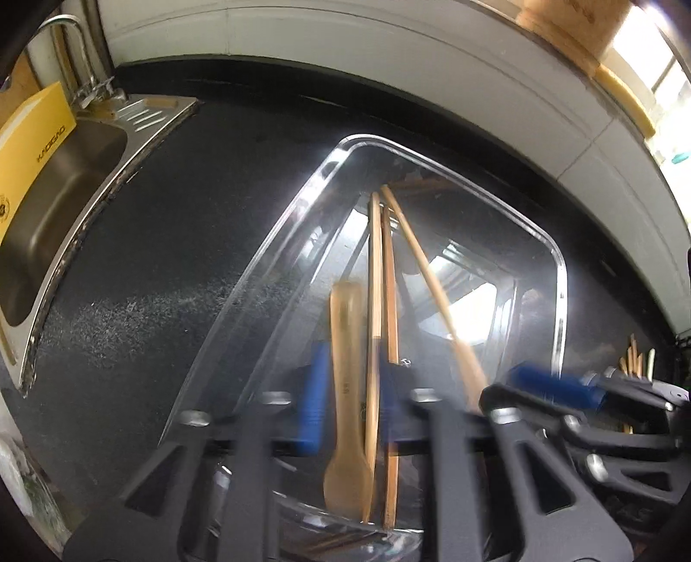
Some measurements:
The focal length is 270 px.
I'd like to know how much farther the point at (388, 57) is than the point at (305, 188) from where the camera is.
5 cm
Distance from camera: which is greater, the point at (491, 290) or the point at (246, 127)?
the point at (246, 127)
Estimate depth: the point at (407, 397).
8 cm
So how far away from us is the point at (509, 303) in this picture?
20 cm
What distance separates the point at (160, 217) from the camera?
18 cm
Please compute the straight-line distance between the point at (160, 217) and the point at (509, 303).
30 cm
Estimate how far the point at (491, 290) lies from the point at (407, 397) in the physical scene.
16 cm
